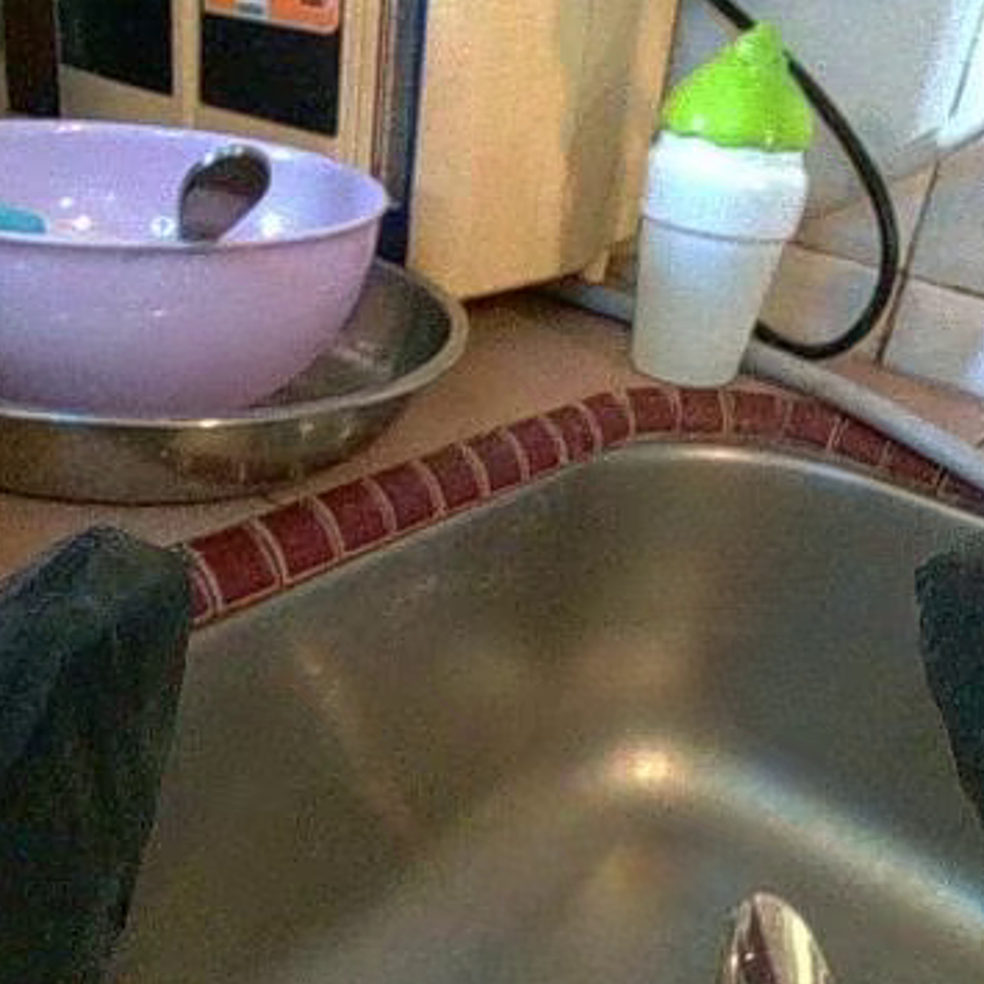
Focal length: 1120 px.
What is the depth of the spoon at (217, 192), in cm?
32.7
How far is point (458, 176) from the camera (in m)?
0.36
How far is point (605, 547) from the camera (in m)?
0.37
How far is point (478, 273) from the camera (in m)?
0.38
